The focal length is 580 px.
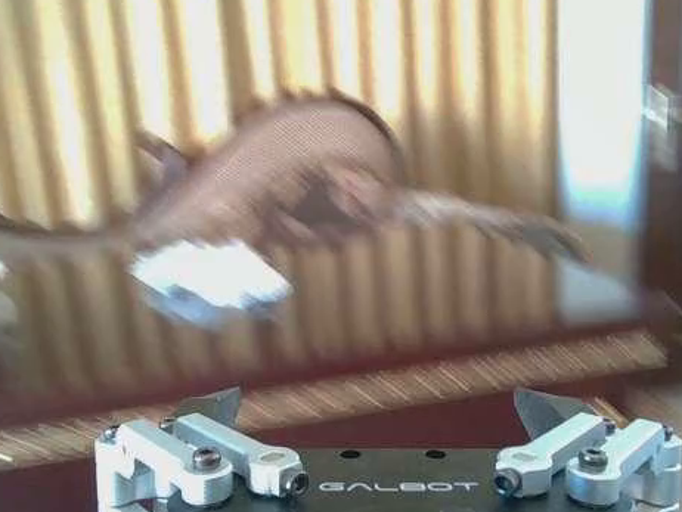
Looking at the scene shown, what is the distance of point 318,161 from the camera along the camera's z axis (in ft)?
5.65

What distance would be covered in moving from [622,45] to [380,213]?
3.233ft

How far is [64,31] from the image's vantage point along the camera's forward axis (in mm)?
2215

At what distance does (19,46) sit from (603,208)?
224.7cm

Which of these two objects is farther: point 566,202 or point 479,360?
point 566,202

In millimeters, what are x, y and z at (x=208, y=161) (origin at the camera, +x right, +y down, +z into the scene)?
(-431, -309, 1904)

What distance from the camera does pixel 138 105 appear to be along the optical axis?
91.20 inches

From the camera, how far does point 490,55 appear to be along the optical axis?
8.493ft

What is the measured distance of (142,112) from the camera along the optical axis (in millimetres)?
2324

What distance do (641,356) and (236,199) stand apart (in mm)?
1408

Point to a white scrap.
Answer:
[210,278]

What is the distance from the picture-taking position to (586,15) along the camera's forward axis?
204.6cm

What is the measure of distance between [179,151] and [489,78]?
4.788 ft

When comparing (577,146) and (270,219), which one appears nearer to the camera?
(270,219)

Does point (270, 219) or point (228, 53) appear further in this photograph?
point (228, 53)

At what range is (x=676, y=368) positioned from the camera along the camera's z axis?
1917 millimetres

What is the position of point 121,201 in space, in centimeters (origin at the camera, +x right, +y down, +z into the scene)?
(-89.1, -22.2, 237.0)

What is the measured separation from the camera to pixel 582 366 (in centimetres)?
41.5
